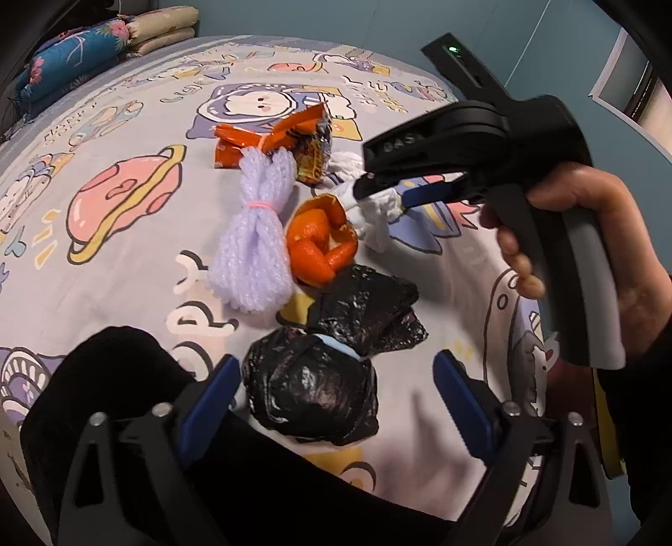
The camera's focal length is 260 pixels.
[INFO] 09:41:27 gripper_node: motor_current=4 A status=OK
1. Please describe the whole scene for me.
A few small items are grouped together on a bed covered with a cartoon-print sheet, including a black plastic bundle, a lilac yarn-like bundle and something orange and knotted. On the right, a hand holds a black and grey gripper tool over them. Rolled or folded fabric sits at the far left, and the wall behind is blue-green.
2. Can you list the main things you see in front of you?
Black plastic bag, lilac yarn bundle, orange knotted item, orange wrapper, white bundle, handheld gripper, printed sheet
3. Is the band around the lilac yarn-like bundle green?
No, it's pink.
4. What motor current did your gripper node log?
My gripper node logged a motor current of 4 A.
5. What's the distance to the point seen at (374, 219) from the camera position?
~21.7cm
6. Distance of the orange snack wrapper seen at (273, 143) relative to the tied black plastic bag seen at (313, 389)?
~21.3cm
